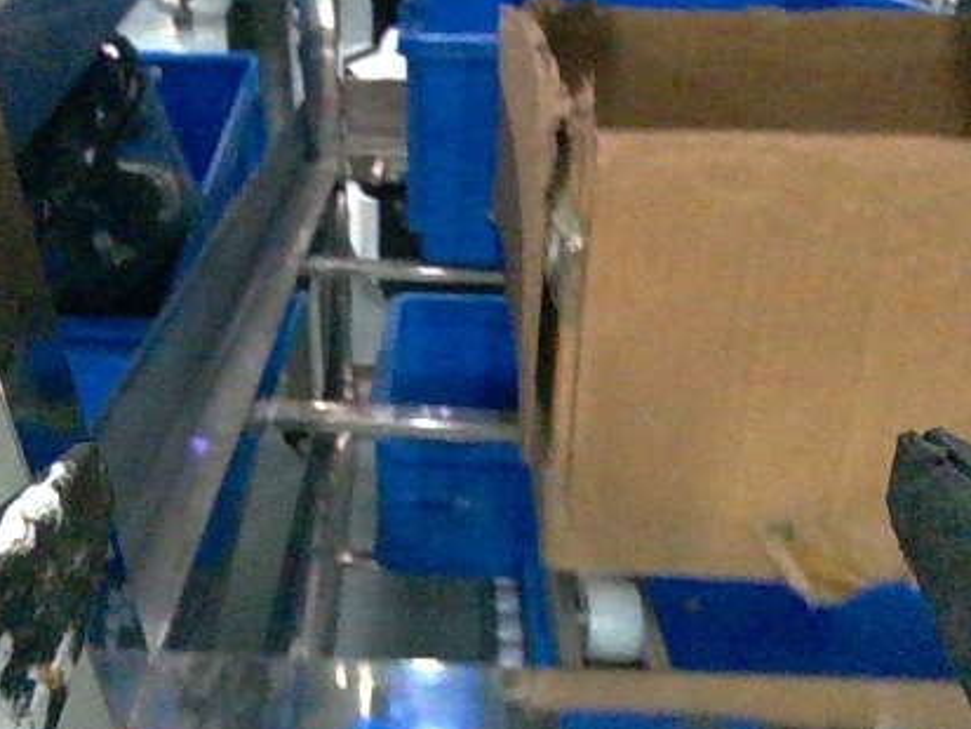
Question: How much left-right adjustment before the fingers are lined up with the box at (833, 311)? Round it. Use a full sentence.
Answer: Laterally, the box at (833, 311) lies away from the gripper tips by 13 cm right.

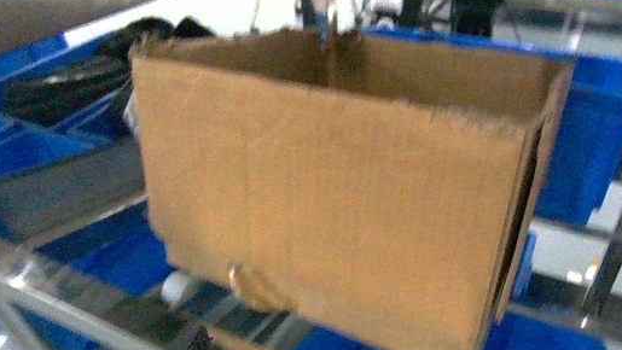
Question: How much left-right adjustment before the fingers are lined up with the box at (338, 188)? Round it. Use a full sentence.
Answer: Laterally, the box at (338, 188) lies away from the gripper tips by 3 cm left.

